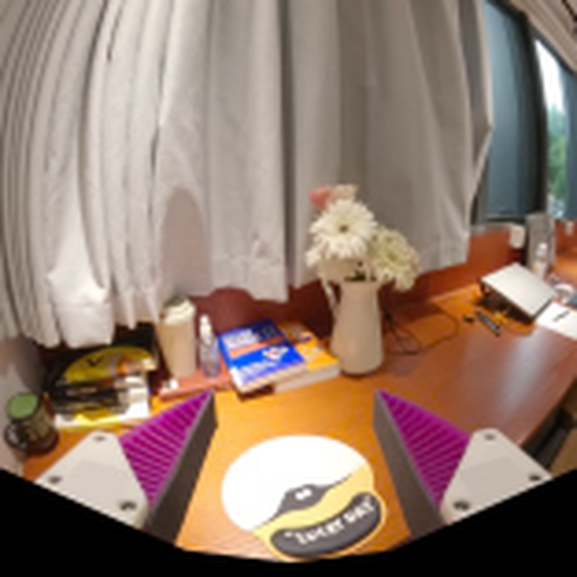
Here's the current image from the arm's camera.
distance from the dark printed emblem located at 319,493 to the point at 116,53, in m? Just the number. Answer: 0.76
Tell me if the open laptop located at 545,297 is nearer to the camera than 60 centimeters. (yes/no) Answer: no
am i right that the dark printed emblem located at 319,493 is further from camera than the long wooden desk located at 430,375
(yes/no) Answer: no
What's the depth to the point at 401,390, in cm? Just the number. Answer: 63
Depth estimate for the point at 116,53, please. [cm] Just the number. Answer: 36
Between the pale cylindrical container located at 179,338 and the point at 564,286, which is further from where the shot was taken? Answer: point at 564,286
